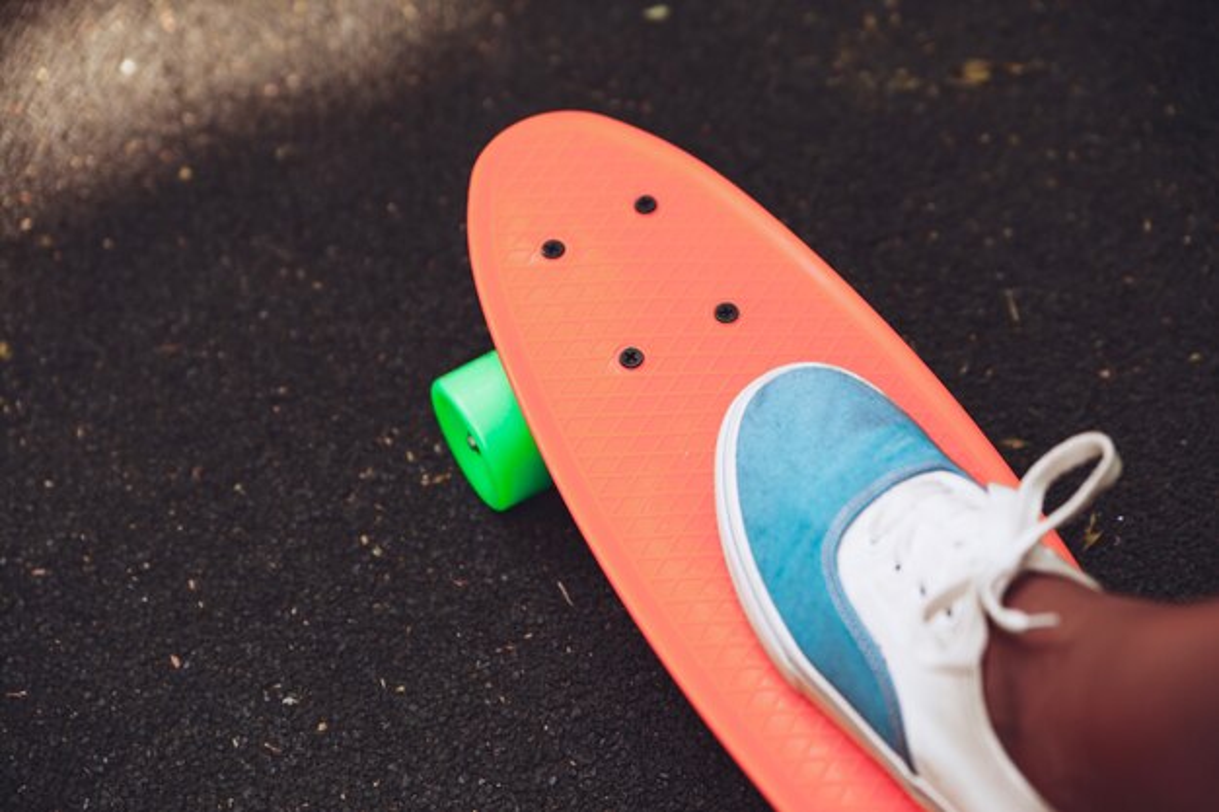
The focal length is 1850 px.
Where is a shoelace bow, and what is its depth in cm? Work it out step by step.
Location: (1023, 530)
Opposite edges: (929, 620), (1103, 435)
Size in pixels = √((1103 − 929)² + (620 − 435)²) = 254 px
Actual size ≈ 7.8 cm
Distance from the camera = focal length × actual size / size in pixels = 1850 × 7.8 / 254 = 56.8 cm
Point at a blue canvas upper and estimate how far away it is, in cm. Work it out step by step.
Location: (812, 509)
Opposite edges: (809, 365), (898, 754)
Size in pixels = √((898 − 809)² + (754 − 365)²) = 399 px
Actual size ≈ 13.6 cm
Distance from the camera = focal length × actual size / size in pixels = 1850 × 13.6 / 399 = 63.1 cm
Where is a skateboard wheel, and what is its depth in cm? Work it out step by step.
Location: (489, 433)
Opposite edges: (458, 367), (520, 501)
Size in pixels = √((520 − 458)² + (501 − 367)²) = 148 px
Actual size ≈ 5.8 cm
Distance from the camera = focal length × actual size / size in pixels = 1850 × 5.8 / 148 = 72.5 cm
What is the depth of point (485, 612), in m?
0.729
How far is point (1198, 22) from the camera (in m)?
0.885
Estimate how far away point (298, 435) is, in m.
0.774
